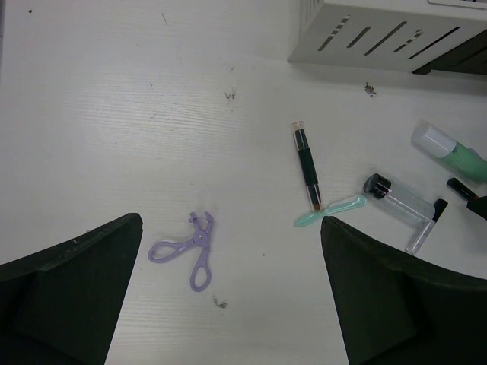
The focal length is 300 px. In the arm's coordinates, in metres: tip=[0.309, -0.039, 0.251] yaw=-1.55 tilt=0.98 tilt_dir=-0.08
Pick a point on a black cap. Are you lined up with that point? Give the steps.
Black cap: pixel (377, 185)
Where the gripper would land, going straight down: (209, 215)
Offset right in the picture ≈ 0.213 m
Offset up in the picture ≈ 0.040 m
Picture right, in the arm's axes = (cos(yaw), sin(yaw)) = (cos(-1.55), sin(-1.55)) = (0.021, -1.000)
Picture up, in the arm's axes = (-sin(yaw), cos(yaw)) = (1.000, 0.021)
Move = offset right × picture right + offset up × picture up = 0.213 × (0.021, -1.000) + 0.040 × (1.000, 0.021) = (0.044, -0.212) m
New position = tip + move = (0.309, -0.039) + (0.044, -0.212) = (0.353, -0.251) m
Distance to move = √(0.044² + (-0.212)²) = 0.217 m
Lined up (within 0.02 m)? 0.217 ≥ 0.02, so no
